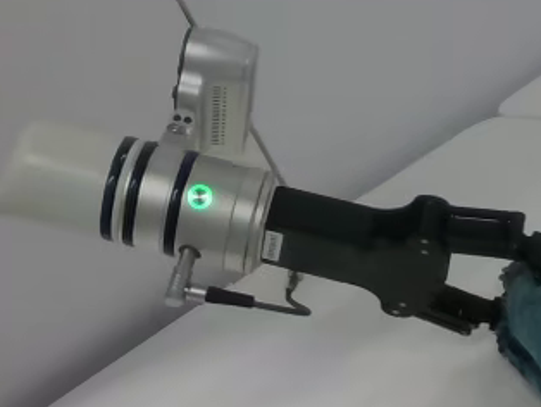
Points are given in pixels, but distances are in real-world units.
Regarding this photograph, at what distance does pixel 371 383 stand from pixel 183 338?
25.3 centimetres

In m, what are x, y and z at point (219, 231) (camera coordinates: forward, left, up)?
(0.517, 0.025, -0.014)

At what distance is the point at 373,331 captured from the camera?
669mm

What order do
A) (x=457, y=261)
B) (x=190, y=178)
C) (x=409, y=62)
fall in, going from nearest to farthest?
1. (x=190, y=178)
2. (x=457, y=261)
3. (x=409, y=62)

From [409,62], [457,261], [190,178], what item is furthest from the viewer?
[409,62]

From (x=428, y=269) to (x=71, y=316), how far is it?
1.401 ft

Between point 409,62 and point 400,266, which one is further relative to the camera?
point 409,62

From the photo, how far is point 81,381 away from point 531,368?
18.49 inches

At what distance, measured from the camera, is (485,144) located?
87.8cm

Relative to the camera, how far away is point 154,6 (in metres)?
0.840

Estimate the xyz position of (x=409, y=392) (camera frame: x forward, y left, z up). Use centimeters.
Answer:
(58.0, -7.7, -10.4)

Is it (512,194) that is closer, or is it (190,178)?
(190,178)

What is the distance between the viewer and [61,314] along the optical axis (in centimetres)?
86.7

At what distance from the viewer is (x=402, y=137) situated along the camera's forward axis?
94.0cm

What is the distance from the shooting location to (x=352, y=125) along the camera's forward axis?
921 mm

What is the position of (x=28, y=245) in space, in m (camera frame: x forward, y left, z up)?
(0.844, 0.197, -0.034)

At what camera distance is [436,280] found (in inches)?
20.95

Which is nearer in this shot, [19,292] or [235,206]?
[235,206]

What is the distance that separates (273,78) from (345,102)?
0.072m

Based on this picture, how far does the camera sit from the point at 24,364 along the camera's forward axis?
2.842 ft

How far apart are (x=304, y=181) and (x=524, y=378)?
16.05 inches

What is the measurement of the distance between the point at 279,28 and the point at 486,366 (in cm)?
40.8

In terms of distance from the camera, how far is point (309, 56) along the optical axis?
89.4 cm
